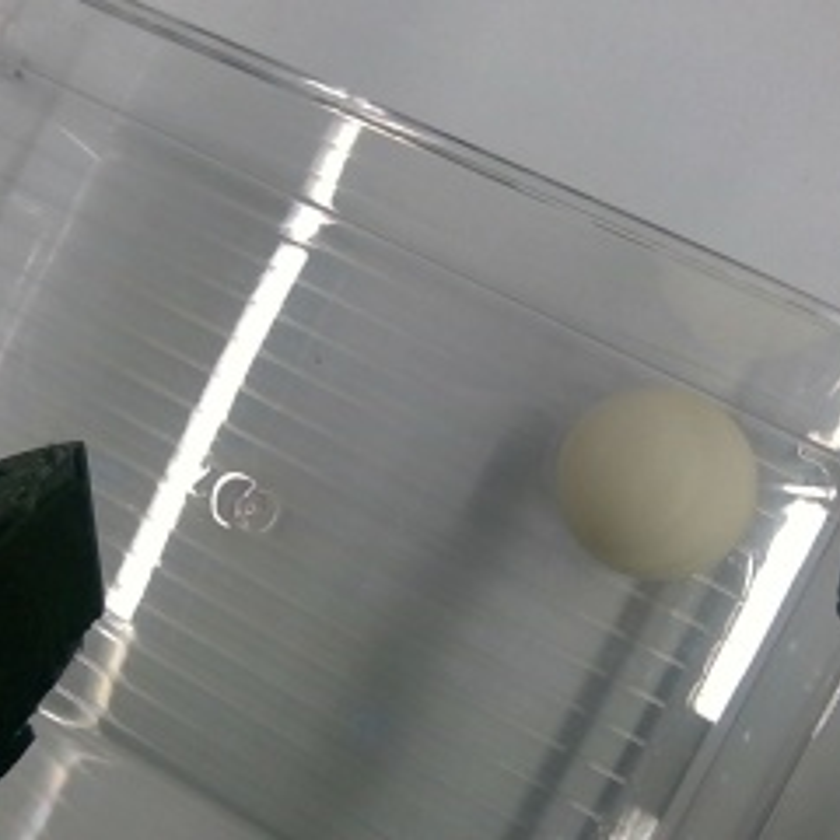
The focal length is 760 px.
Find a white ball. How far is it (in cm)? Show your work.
Position in the image: (656, 467)
Edges: (558, 484), (754, 484)
Span in pixels = 754 - 558 = 196 px
Physical span ~ 3.7 cm
Depth = focal length * physical span / span in pixels = 760 * 3.7 / 196 = 14.3 cm
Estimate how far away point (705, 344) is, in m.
0.190
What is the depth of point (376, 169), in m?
0.201
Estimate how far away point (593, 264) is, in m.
0.193
